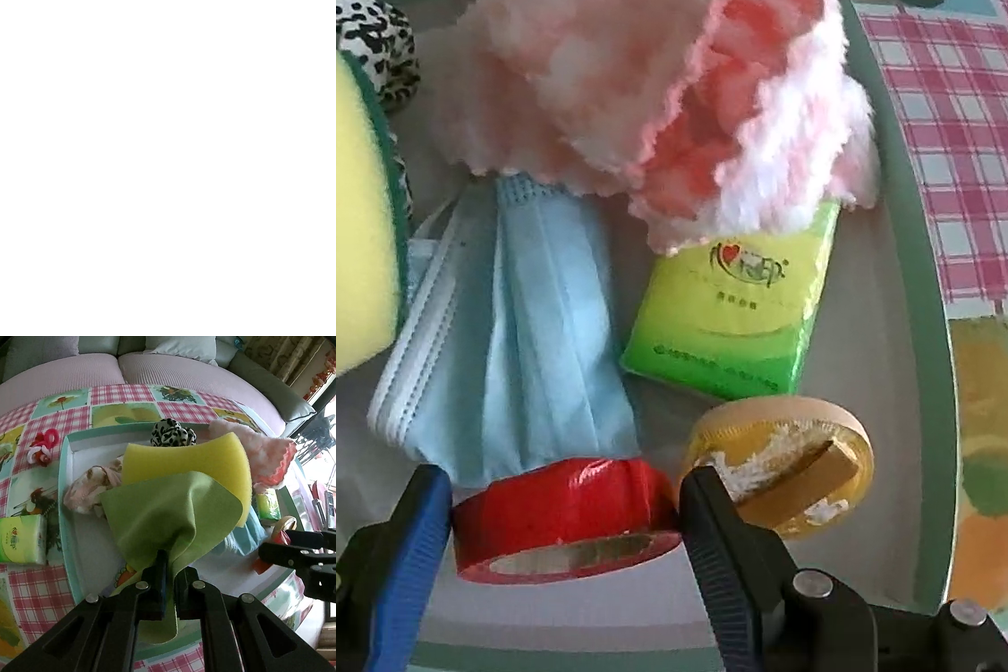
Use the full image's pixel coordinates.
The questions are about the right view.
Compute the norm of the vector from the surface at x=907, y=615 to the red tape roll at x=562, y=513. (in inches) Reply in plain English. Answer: The surface at x=907, y=615 and the red tape roll at x=562, y=513 sit about 2.7 in from each other.
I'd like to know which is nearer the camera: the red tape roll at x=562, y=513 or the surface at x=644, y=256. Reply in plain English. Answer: Depth-wise, of the red tape roll at x=562, y=513 and the surface at x=644, y=256, the nearer is the red tape roll at x=562, y=513.
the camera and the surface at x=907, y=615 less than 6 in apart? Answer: Yes
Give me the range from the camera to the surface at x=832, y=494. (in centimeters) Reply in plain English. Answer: The distance from the camera to the surface at x=832, y=494 is 13.0 cm.
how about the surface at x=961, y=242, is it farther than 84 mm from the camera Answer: Yes
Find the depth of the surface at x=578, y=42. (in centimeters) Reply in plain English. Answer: The camera sees the surface at x=578, y=42 at a depth of 10.3 cm.
